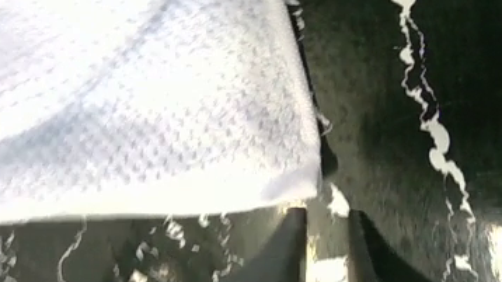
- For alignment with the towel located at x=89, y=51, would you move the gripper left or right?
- I'd say left.
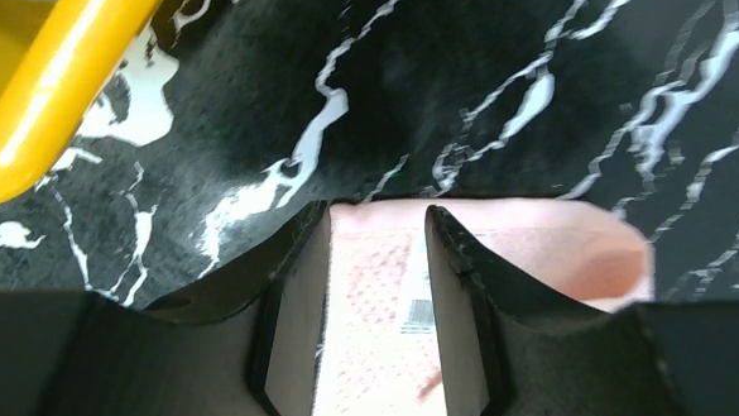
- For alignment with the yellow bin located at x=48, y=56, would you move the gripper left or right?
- I'd say left.
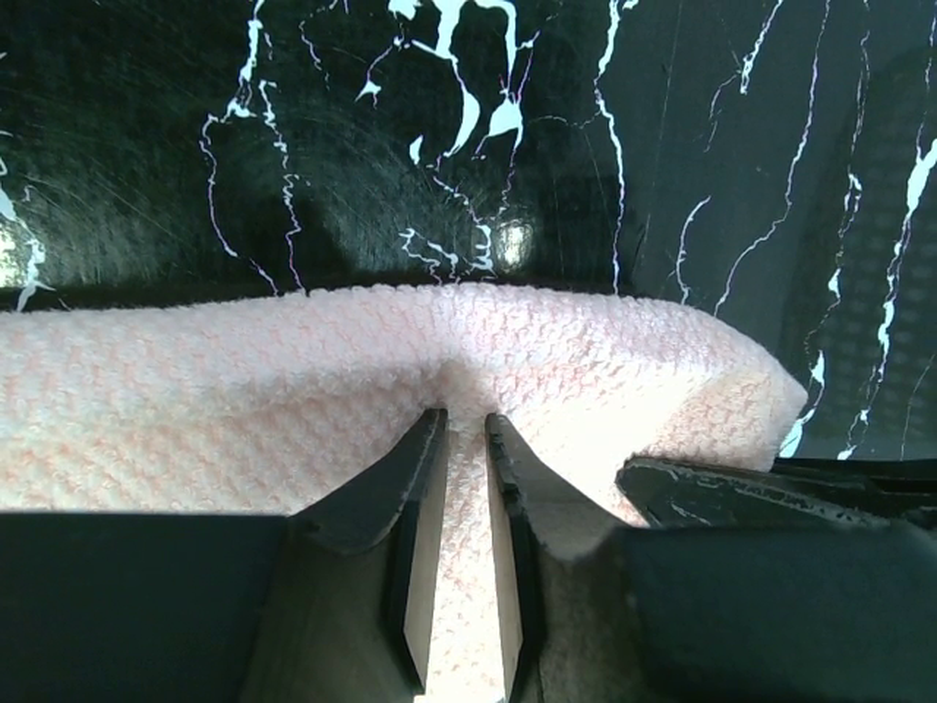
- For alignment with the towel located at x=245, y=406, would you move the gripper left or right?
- I'd say left.
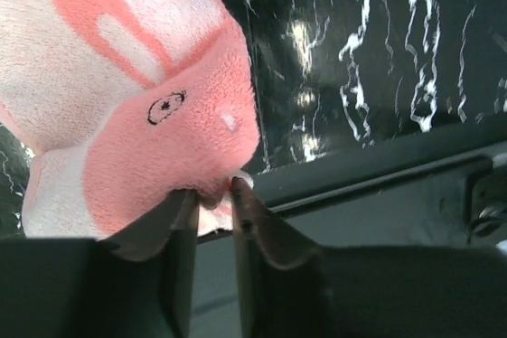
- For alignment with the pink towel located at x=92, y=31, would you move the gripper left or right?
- I'd say left.
